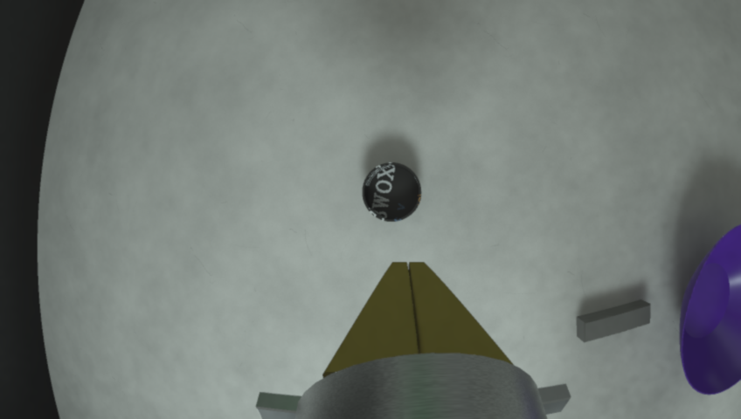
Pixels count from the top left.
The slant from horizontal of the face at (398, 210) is 0°.
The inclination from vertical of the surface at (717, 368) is 39°.
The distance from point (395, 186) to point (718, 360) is 317 millimeters.
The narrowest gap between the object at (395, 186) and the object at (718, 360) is 202 millimeters.
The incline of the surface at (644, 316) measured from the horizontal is 0°.
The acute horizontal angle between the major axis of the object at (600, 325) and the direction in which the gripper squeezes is 8°.
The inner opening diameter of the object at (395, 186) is 35 millimeters.
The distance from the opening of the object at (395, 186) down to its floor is 14 millimeters.
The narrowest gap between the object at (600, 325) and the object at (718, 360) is 25 millimeters.
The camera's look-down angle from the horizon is 81°.
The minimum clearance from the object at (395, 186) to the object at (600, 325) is 144 millimeters.
